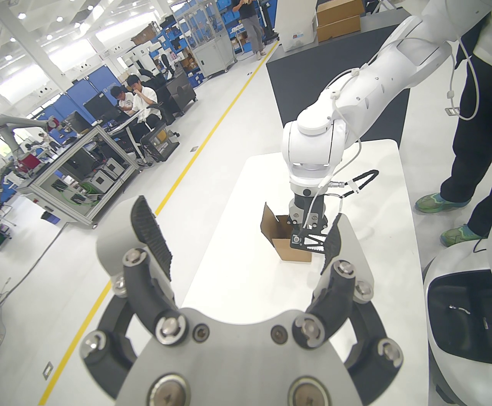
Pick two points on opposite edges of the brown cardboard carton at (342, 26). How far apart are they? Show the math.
Actual size ≈ 20.5 cm
Edge pixels: (317, 34), (359, 22)
Size in pixels = √((359 - 317)² + (34 - 22)²) = 44 px
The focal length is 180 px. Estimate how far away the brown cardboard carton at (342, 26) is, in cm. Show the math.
Depth = focal length × actual size / size in pixels = 180 × 20.5 / 44 = 83.9 cm
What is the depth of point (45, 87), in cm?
469.6
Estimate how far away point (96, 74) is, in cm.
508.9
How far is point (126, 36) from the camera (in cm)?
570.7
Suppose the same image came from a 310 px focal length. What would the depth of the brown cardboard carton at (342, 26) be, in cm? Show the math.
Depth = focal length × actual size / size in pixels = 310 × 20.5 / 44 = 144.4 cm
